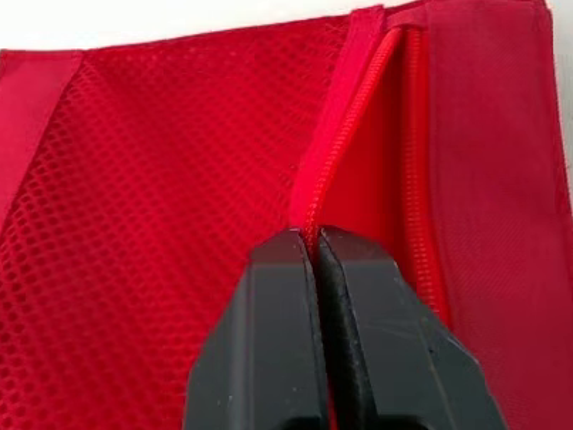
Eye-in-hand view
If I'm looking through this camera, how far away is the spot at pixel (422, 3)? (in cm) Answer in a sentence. The estimated depth of the spot at pixel (422, 3) from the camera is 14.8 cm.
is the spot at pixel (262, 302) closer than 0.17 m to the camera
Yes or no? Yes.
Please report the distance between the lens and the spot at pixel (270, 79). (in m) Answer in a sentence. From the lens, the spot at pixel (270, 79) is about 0.166 m away.
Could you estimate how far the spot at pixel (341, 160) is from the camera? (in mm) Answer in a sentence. Measured from the camera, the spot at pixel (341, 160) is 123 mm away.
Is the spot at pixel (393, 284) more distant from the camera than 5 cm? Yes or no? Yes.
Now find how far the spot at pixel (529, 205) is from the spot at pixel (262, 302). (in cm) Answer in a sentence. The straight-line distance between the spot at pixel (262, 302) and the spot at pixel (529, 205) is 8.0 cm.
